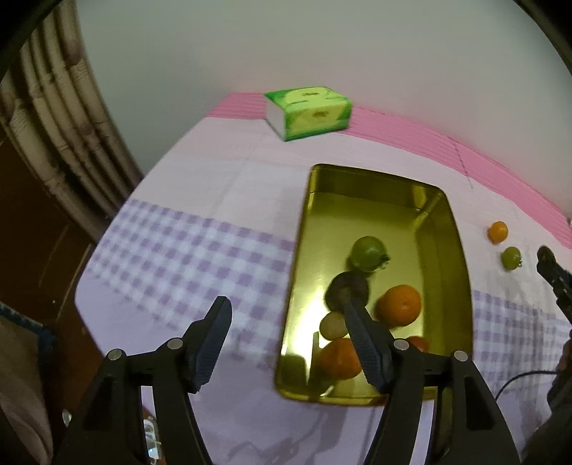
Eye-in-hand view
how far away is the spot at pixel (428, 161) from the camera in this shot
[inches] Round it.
13
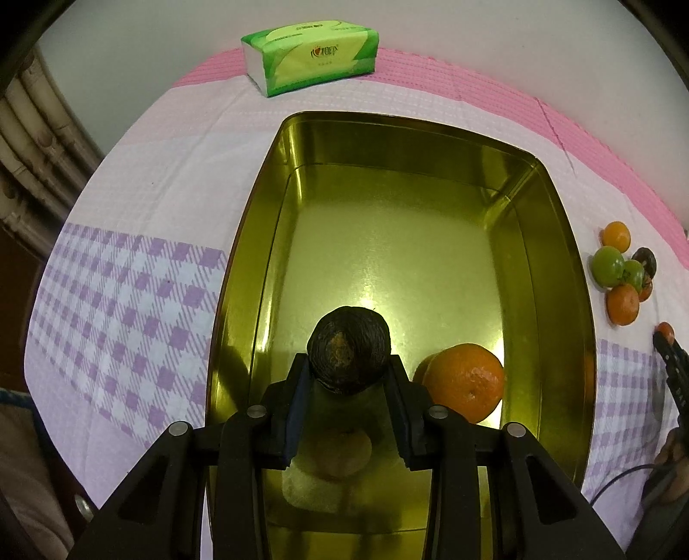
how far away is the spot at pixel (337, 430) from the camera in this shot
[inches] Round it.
4
